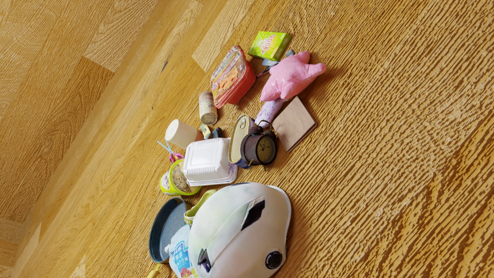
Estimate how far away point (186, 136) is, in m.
1.155
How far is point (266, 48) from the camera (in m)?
1.082
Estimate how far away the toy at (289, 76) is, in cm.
89.7
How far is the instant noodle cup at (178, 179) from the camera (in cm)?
109.8
